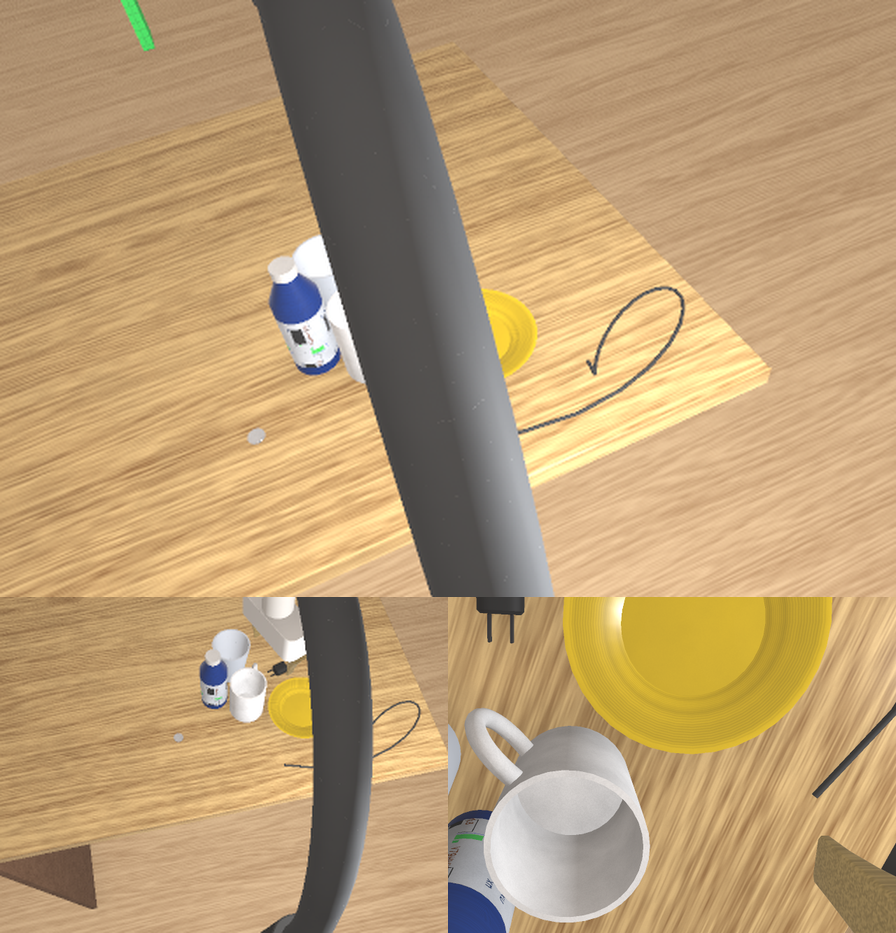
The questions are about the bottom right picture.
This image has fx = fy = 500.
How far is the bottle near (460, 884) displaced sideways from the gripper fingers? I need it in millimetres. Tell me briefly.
Probably 71 millimeters left.

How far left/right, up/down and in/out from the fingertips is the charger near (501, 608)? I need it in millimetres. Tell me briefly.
Shift 59 millimeters left, 65 millimeters up and 166 millimeters forward.

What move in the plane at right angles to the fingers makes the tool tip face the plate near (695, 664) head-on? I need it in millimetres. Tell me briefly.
52 millimeters right and 33 millimeters up in the tool frame.

